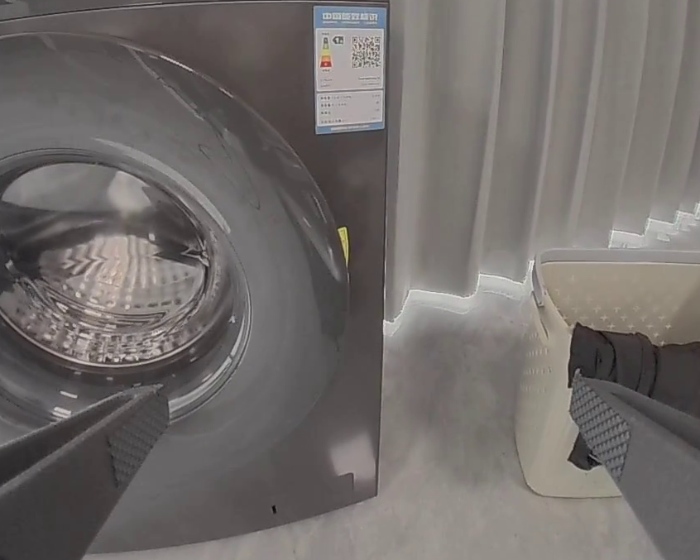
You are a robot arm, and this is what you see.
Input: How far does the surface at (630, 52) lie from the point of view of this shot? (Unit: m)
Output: about 0.977 m
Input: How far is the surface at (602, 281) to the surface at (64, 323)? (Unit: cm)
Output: about 81.4 cm
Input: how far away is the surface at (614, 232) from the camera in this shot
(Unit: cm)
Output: about 141.6 cm
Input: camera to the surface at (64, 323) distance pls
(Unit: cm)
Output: about 47.1 cm
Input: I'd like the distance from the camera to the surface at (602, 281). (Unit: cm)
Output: about 69.9 cm
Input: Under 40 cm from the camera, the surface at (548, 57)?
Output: no
